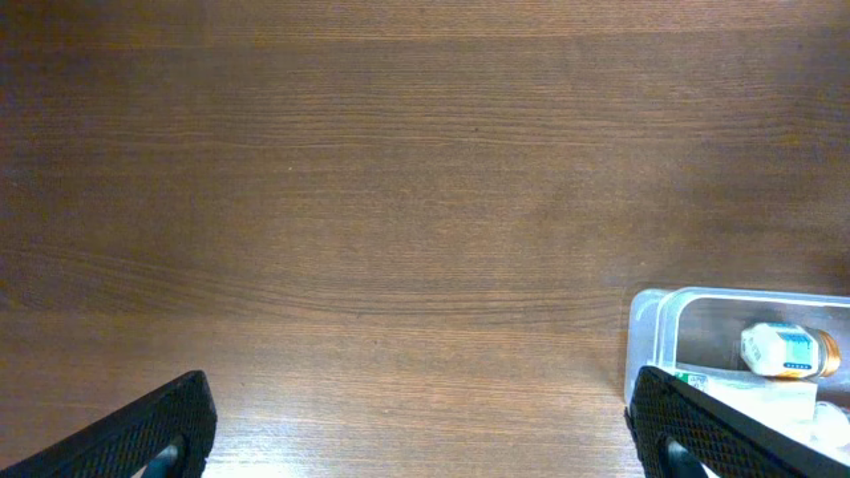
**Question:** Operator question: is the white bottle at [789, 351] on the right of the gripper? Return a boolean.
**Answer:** true

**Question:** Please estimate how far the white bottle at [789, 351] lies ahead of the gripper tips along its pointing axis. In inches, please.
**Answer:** 7.7

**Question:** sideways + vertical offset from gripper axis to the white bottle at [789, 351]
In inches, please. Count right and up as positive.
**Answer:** [11.4, -6.2]

